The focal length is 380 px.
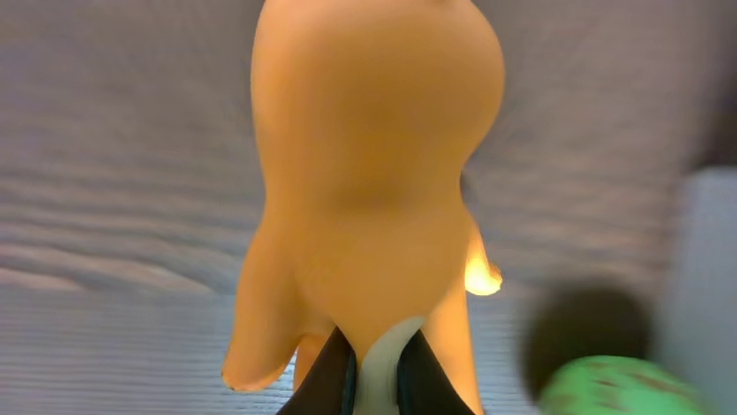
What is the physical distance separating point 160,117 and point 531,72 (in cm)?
17.3

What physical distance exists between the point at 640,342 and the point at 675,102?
12.0 centimetres

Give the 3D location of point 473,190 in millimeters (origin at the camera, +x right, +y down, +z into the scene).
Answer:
(49, -8, 178)

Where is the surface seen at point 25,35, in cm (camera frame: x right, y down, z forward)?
(-15.4, -7.7, 16.5)

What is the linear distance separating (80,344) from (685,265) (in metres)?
0.300

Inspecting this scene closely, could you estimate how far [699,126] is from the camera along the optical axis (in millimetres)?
178

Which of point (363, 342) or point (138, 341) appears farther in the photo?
point (138, 341)

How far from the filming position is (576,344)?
0.617 feet

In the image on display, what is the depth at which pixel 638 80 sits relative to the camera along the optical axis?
0.175 m

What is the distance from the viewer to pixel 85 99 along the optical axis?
0.554 ft

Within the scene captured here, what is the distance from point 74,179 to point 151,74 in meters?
0.061

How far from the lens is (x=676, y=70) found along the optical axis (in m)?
0.176

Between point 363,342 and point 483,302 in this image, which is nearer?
point 363,342

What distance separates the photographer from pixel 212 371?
18.4 centimetres

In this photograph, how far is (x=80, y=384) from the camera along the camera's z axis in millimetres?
183

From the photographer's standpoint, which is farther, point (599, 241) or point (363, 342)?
point (599, 241)

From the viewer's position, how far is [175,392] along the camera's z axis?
7.28 inches

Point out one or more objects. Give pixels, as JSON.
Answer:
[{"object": "orange toy", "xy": [369, 173]}]
